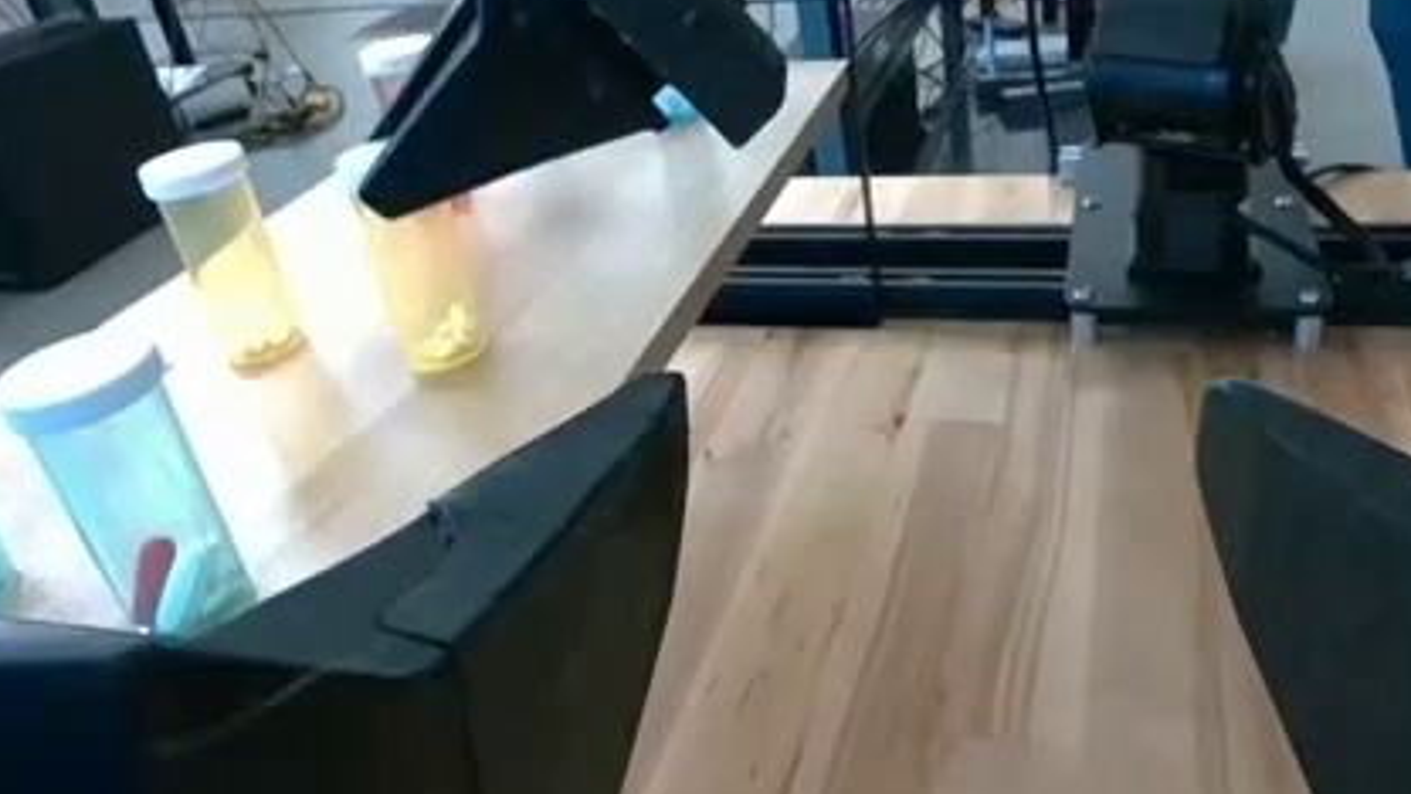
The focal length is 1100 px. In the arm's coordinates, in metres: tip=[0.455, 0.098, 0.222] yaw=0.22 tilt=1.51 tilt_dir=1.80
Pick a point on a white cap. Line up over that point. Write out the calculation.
White cap: at (86, 378)
Where the gripper would land: below the picture
Error right in the picture ≈ -0.154 m
Error up in the picture ≈ 0.076 m
Picture right, in the arm's axes = (cos(yaw), sin(yaw)) = (cos(0.22), sin(0.22)) = (0.976, 0.218)
Picture up, in the arm's axes = (-sin(yaw), cos(yaw)) = (-0.218, 0.976)
Move = error right * picture right + error up * picture up = -0.154 * (0.976, 0.218) + 0.076 * (-0.218, 0.976) = (-0.167, 0.041) m
New position = tip + move = (0.455, 0.098) + (-0.167, 0.041) = (0.288, 0.139) m
Distance to move = sqrt((-0.167)^2 + 0.041^2) = 0.172 m
Lined up before the move (within 0.02 m)? 0.172 >= 0.02, so no
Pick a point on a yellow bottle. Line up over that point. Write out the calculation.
Yellow bottle: at (425, 242)
Where the gripper would land: below the picture
Error right in the picture ≈ -0.131 m
Error up in the picture ≈ 0.170 m
Picture right, in the arm's axes = (cos(yaw), sin(yaw)) = (cos(0.22), sin(0.22)) = (0.976, 0.218)
Picture up, in the arm's axes = (-sin(yaw), cos(yaw)) = (-0.218, 0.976)
Move = error right * picture right + error up * picture up = -0.131 * (0.976, 0.218) + 0.170 * (-0.218, 0.976) = (-0.165, 0.137) m
New position = tip + move = (0.455, 0.098) + (-0.165, 0.137) = (0.290, 0.235) m
Distance to move = sqrt((-0.165)^2 + 0.137^2) = 0.214 m
Lined up before the move (within 0.02 m)? 0.214 >= 0.02, so no
